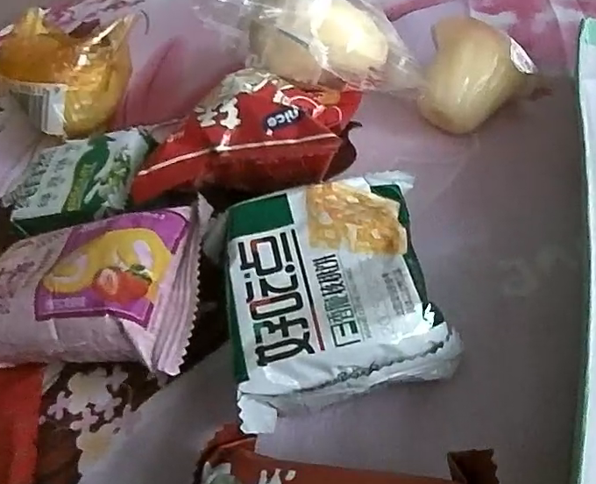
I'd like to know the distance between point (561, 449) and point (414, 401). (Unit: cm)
4.3 cm.
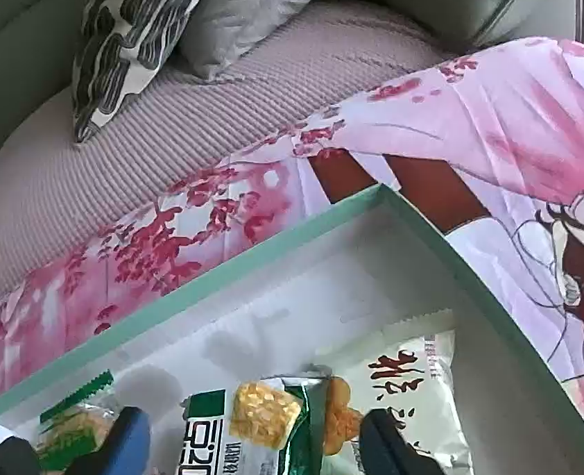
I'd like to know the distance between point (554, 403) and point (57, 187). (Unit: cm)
47.1 cm.
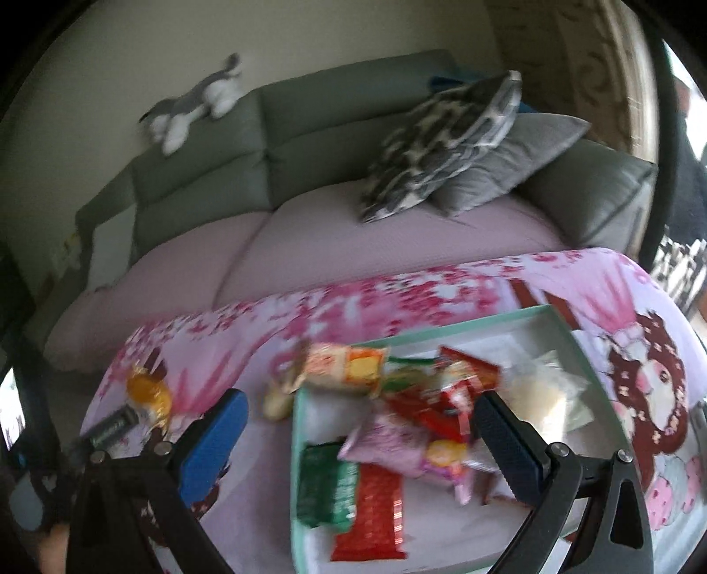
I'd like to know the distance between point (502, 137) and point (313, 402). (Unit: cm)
55.4 cm.
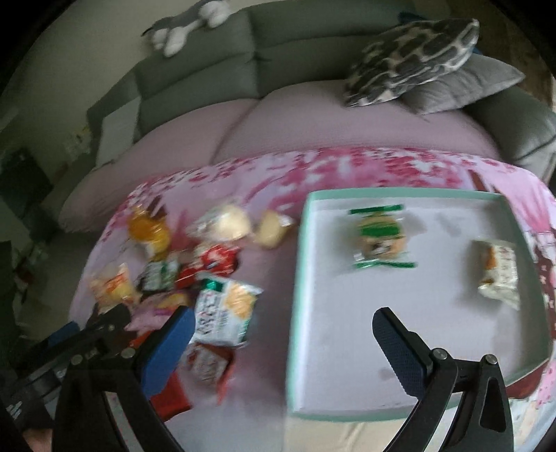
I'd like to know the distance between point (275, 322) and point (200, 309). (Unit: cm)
7.5 cm.
